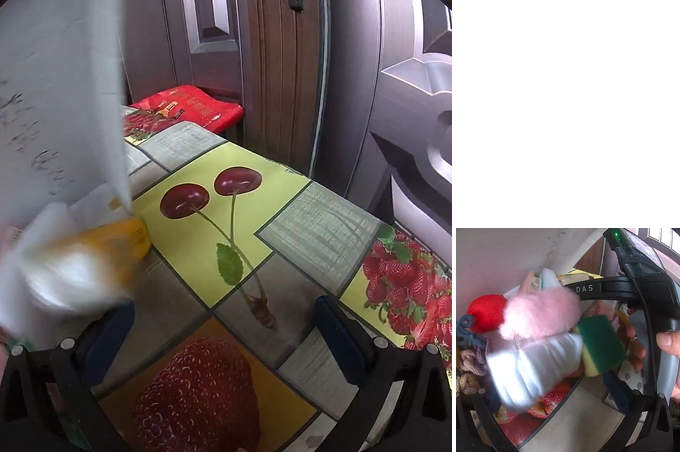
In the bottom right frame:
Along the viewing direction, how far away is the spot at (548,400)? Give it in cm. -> 9.3 cm
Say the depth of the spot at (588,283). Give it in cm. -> 9.5 cm
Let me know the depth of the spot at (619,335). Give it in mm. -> 144 mm
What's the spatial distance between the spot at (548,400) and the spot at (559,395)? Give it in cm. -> 1.3 cm
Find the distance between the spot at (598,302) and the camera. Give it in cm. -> 18.7 cm
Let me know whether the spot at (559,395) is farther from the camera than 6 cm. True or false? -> True
